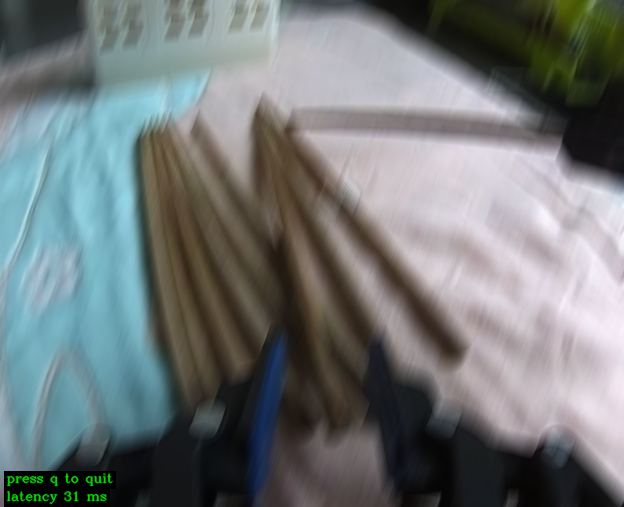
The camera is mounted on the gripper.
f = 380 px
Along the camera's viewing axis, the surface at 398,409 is 83 mm out.
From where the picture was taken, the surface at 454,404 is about 146 mm away.
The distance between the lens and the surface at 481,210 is 233 mm.
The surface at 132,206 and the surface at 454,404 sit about 199 mm from each other.
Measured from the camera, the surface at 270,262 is 189 mm away.
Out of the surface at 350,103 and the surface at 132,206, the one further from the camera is the surface at 350,103.
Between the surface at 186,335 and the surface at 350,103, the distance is 242 mm.
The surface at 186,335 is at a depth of 154 mm.
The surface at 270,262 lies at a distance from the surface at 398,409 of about 118 mm.
